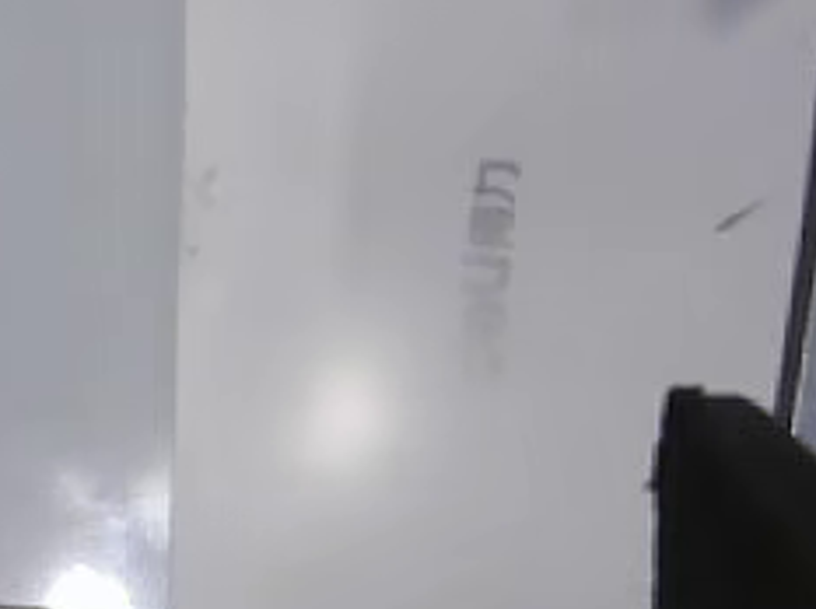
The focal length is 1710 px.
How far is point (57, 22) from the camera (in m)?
0.200
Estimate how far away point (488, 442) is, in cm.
17.7
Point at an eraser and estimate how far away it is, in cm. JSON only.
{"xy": [502, 148], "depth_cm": 16.8}
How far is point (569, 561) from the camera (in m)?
0.182
